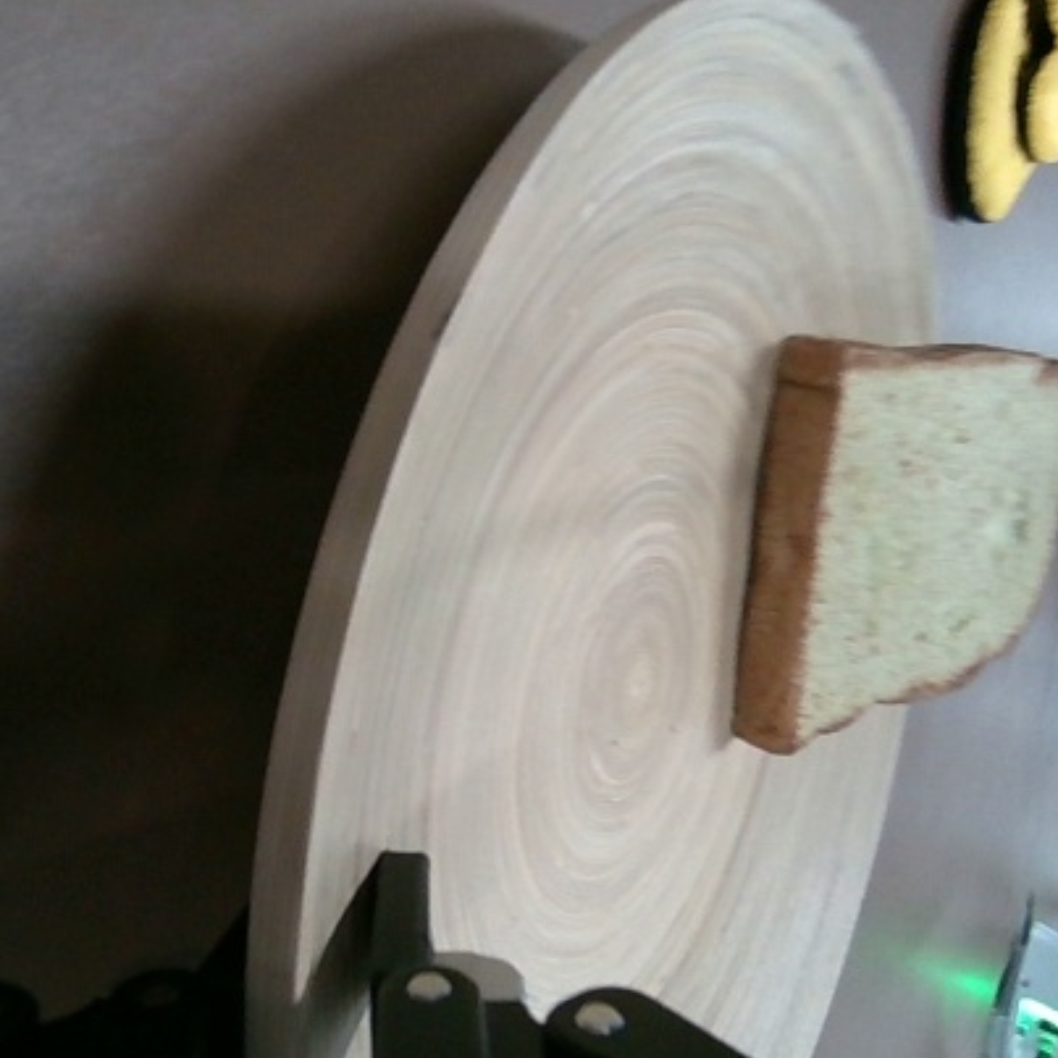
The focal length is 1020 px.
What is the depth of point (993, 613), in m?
0.34
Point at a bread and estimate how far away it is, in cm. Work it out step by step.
Location: (912, 531)
Endpoints: (887, 705), (930, 348)
Span in pixels = √((930 − 887)² + (705 − 348)²) = 360 px
True span ≈ 10.7 cm
Distance from the camera = focal length × true span ÷ span in pixels = 1020 × 10.7 ÷ 360 = 30.3 cm
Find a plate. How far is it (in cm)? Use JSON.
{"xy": [610, 547], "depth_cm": 22.3}
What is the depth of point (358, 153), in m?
0.17
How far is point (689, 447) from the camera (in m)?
0.24
